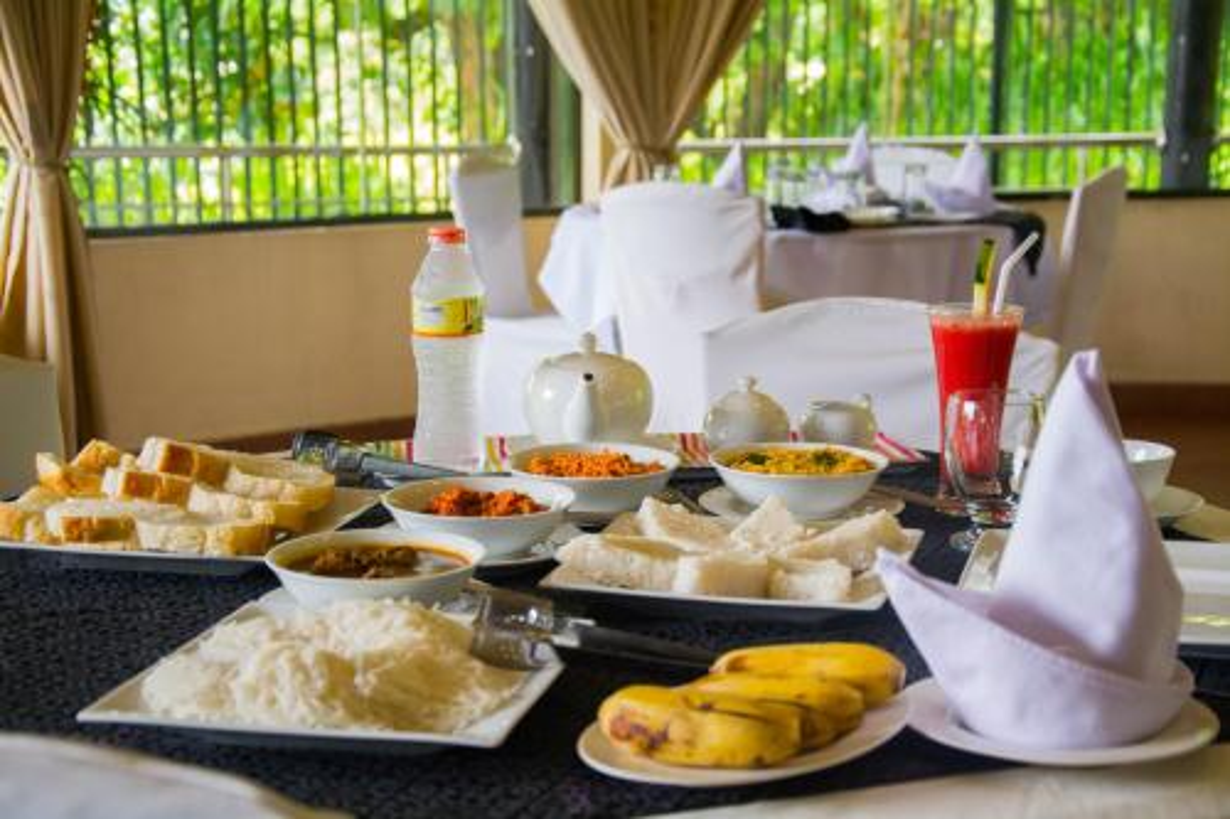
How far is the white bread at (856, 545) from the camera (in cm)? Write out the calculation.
Opposite edges: (790, 557), (889, 512)
Physical size ≈ 9.3 cm
Apparent size = √((889 - 790)² + (557 - 512)²) = 109 px
Focal length ≈ 1580 px
Depth = focal length × physical size / apparent size = 1580 × 9.3 / 109 = 134.8 cm
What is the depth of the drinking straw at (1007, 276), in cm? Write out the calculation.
Opposite edges: (1034, 231), (993, 315)
Physical size ≈ 10.2 cm
Apparent size = √((1034 - 993)² + (315 - 231)²) = 93 px
Depth = focal length × physical size / apparent size = 1580 × 10.2 / 93 = 173.3 cm
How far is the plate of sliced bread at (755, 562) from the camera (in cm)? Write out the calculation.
Opposite edges: (557, 555), (912, 555)
Physical size ≈ 29.1 cm
Apparent size = 912 - 557 = 355 px
Depth = focal length × physical size / apparent size = 1580 × 29.1 / 355 = 129.5 cm
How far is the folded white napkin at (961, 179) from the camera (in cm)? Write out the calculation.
Opposite edges: (972, 137), (972, 216)
Physical size ≈ 24.0 cm
Apparent size = 216 - 137 = 79 px
Depth = focal length × physical size / apparent size = 1580 × 24.0 / 79 = 480.0 cm
